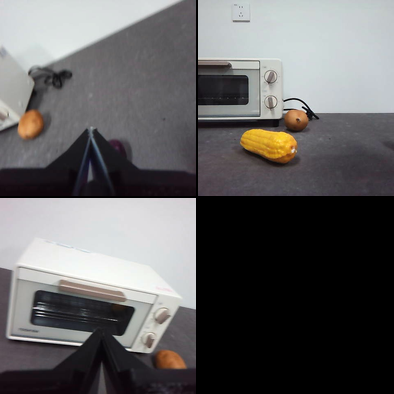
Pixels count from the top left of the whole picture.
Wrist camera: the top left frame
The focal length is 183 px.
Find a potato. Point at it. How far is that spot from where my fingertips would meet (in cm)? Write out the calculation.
Where the fingertips would meet: at (92, 132), depth ≈ 13.4 cm
Potato: at (31, 124), depth ≈ 47.1 cm
Ahead = object depth − fingertip depth = 47.1 − 13.4 = 33.7 cm
Right of the fingertips ≈ -15.6 cm
Down from the fingertips ≈ 4.4 cm
Distance = √(ahead² + right² + down²) = √(33.7² + (-15.6)² + 4.4²) = 37.4 cm
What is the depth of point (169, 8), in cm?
70.4
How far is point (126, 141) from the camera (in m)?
0.36
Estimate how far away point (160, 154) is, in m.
0.32
